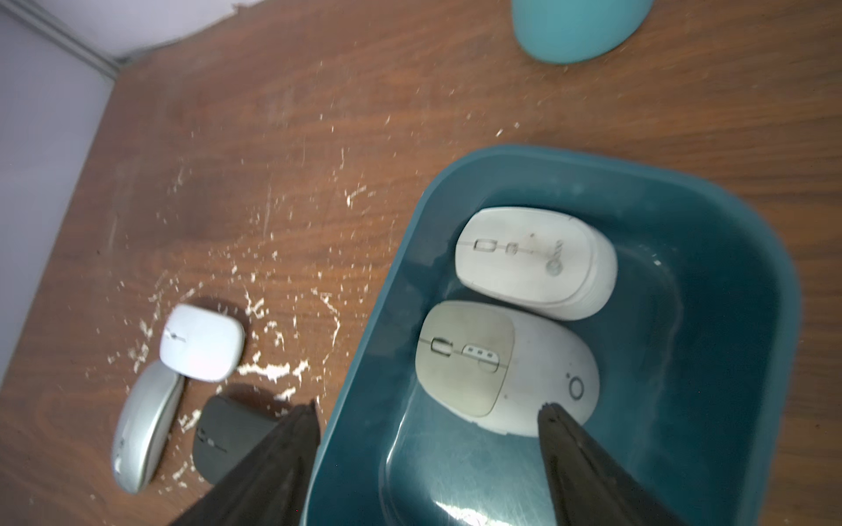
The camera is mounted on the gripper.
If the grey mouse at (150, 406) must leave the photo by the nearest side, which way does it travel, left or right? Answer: left
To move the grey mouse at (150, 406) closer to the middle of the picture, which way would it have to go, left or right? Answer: right
